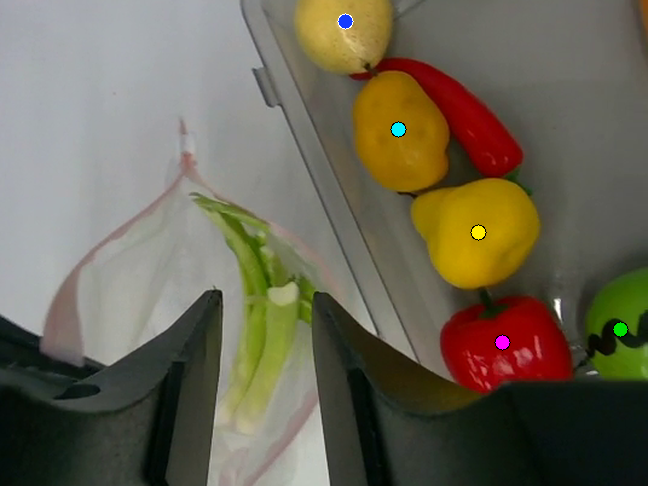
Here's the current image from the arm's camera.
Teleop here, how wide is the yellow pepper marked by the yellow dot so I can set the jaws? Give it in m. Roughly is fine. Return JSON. {"estimate_m": 0.07}
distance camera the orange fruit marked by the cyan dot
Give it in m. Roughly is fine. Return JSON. {"estimate_m": 0.33}
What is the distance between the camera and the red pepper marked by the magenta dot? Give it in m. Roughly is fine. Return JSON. {"estimate_m": 0.29}
